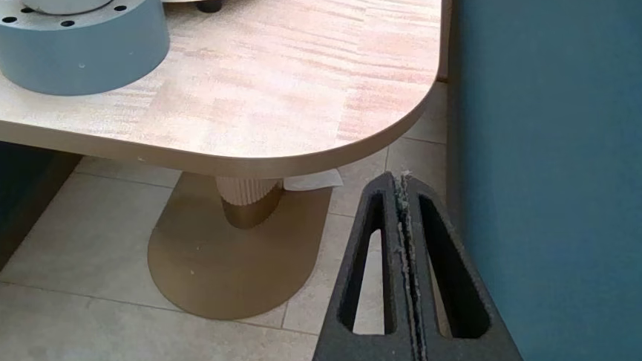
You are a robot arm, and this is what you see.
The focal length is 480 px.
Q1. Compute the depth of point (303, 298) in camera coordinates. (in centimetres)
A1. 103.1 cm

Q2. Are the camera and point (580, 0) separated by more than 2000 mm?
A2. No

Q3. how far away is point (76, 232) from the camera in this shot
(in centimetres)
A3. 112.7 cm

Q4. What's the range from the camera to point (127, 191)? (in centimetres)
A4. 120.8 cm

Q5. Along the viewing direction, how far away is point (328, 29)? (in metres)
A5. 0.416 m

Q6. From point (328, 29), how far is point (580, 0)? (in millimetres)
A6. 1002 mm

